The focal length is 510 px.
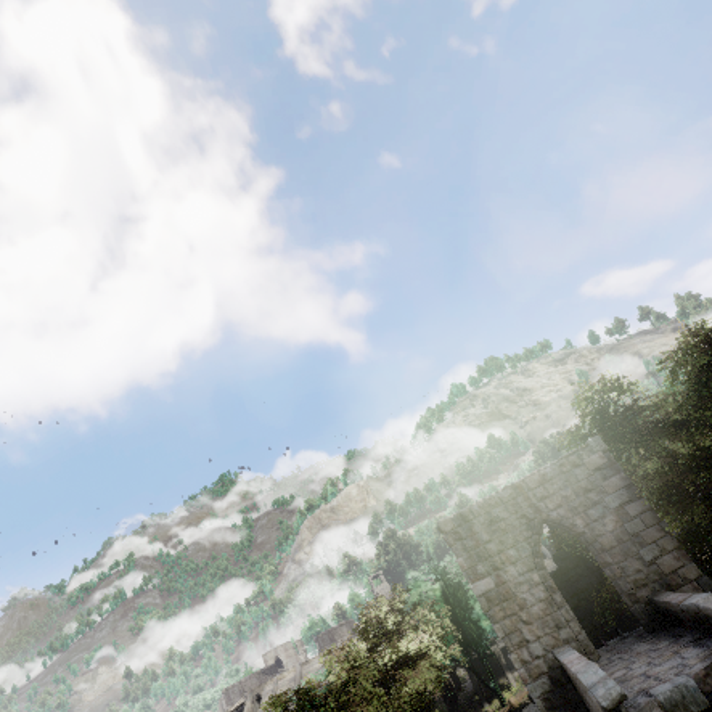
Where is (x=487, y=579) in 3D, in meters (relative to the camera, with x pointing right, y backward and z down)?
(4.08, -16.45, 7.06)

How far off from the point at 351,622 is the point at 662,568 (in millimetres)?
65099

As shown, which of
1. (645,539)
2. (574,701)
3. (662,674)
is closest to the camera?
(662,674)

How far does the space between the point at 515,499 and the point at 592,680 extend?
6998 mm

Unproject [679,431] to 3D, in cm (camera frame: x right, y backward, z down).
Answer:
(948, -1590, 228)

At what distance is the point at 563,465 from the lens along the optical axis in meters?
17.4

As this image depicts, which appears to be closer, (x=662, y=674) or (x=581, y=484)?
(x=662, y=674)

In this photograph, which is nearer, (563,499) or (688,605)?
(688,605)

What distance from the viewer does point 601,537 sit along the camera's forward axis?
16379 millimetres

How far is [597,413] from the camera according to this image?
1930 cm

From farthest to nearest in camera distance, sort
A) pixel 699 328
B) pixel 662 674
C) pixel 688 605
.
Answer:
pixel 699 328 > pixel 688 605 > pixel 662 674

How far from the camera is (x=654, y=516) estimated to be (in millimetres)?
16285

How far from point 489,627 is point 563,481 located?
21.7m

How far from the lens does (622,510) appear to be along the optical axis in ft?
54.3

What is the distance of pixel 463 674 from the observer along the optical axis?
5540 centimetres

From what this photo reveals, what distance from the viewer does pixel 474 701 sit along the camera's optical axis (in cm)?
3704

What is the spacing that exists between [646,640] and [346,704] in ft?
31.7

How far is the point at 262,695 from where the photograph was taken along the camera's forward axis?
3873 centimetres

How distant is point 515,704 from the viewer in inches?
1180

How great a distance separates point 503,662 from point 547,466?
2659cm

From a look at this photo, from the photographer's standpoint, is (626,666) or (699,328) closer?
(626,666)

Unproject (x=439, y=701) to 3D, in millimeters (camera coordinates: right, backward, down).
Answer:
(7990, -50790, 33902)

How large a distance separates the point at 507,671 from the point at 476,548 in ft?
85.0
